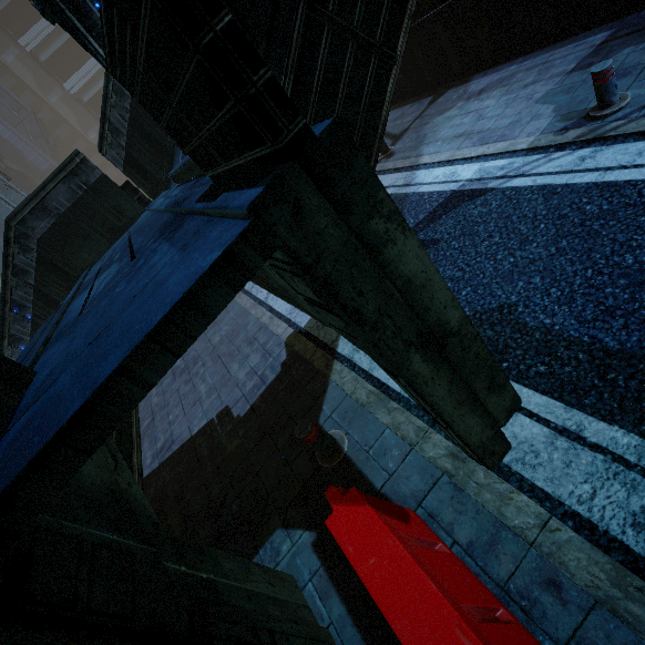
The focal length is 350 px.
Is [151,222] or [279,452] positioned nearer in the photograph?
[151,222]

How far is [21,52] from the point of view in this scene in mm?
48322

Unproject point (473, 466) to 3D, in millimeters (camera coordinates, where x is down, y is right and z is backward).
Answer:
(1285, 1353, -3183)

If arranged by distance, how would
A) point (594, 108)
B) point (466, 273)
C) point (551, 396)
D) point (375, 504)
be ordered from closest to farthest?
point (375, 504) → point (551, 396) → point (466, 273) → point (594, 108)

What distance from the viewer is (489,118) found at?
6990 mm

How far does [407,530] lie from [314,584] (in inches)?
55.6

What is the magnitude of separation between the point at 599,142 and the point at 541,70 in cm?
327

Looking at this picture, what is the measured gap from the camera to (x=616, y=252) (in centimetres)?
362

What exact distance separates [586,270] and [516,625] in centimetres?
322

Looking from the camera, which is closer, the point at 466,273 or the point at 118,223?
the point at 466,273

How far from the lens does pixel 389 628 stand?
2.80 m

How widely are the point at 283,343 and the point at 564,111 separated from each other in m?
5.90

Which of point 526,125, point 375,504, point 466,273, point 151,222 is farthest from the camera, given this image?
point 526,125

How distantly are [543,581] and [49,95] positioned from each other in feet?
236

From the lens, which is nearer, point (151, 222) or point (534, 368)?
point (151, 222)

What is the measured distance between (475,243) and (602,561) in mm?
3796

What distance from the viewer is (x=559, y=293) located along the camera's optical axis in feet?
12.3

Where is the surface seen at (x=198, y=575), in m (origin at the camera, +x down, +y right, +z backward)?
(1.03, -0.50, -1.44)

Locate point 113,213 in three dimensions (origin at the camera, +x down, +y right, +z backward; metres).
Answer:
(-1.60, -3.07, -5.19)

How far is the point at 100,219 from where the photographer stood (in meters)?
5.14

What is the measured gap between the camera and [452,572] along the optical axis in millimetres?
2417

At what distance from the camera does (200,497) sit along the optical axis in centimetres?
528

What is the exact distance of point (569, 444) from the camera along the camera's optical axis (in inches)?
113
